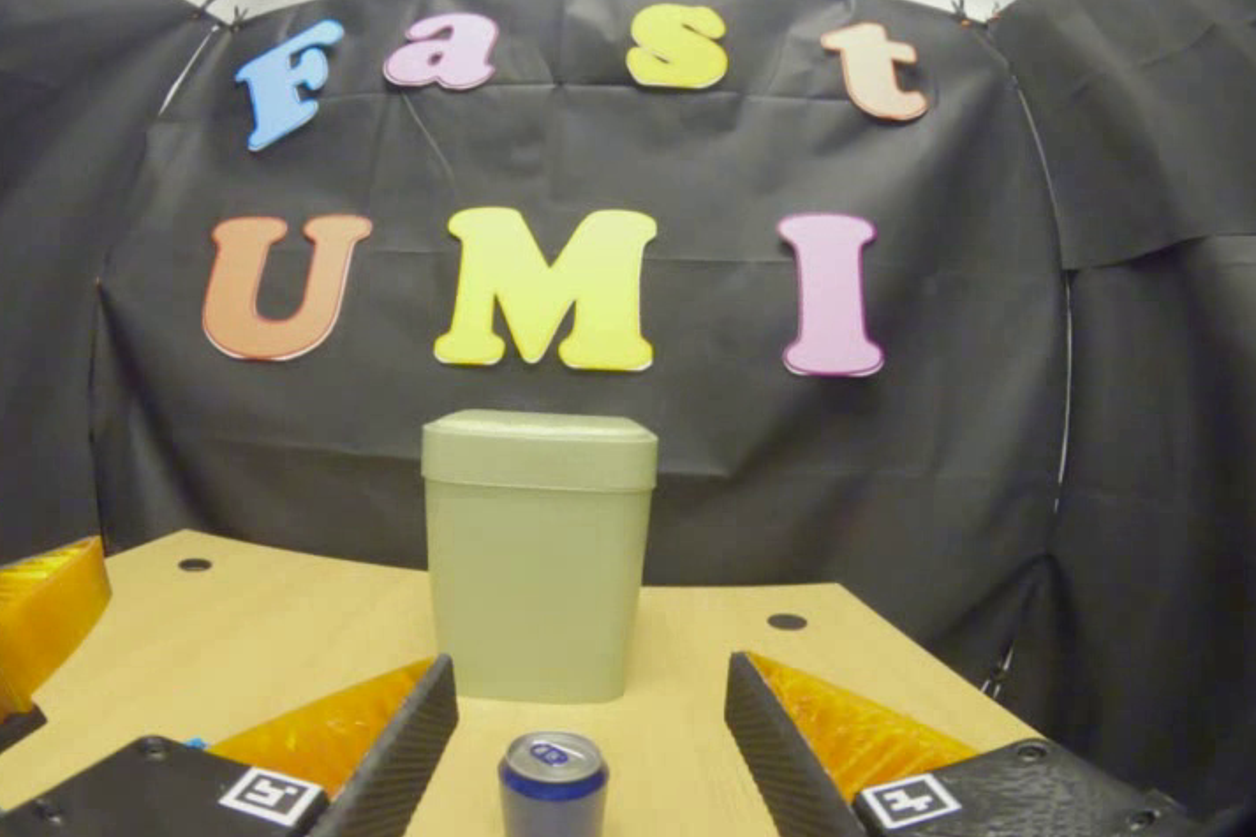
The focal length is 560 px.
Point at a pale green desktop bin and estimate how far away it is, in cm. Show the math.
Pixel: (536, 476)
Endpoints: (429, 551), (642, 563)
Size in pixels = sqrt((642 - 429)^2 + (563 - 551)^2) = 213 px
Physical size: about 18.3 cm
Depth = focal length * physical size / size in pixels = 560 * 18.3 / 213 = 48.1 cm
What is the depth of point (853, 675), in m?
0.525
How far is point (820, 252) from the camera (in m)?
0.806
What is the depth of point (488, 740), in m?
0.404
